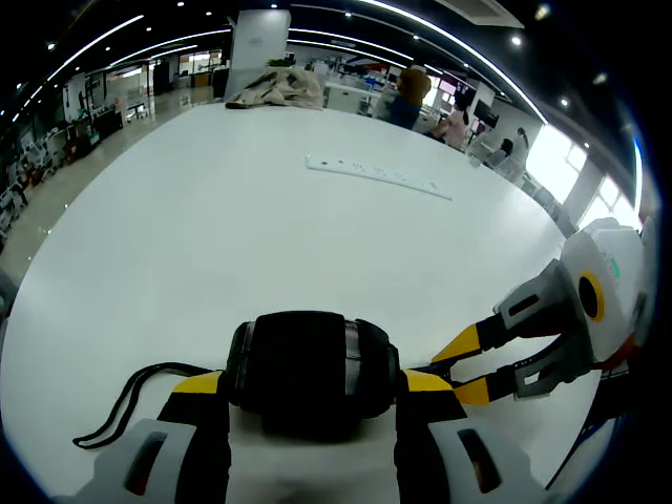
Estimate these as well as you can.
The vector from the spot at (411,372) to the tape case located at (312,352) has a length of 2.2 inches.
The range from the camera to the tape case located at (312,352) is 2.8 inches.
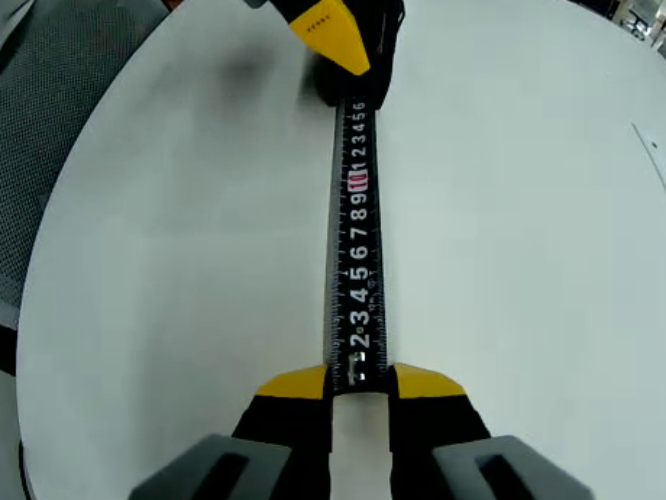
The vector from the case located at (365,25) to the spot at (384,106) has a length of 2.5 inches.
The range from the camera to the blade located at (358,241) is 5.4 inches.
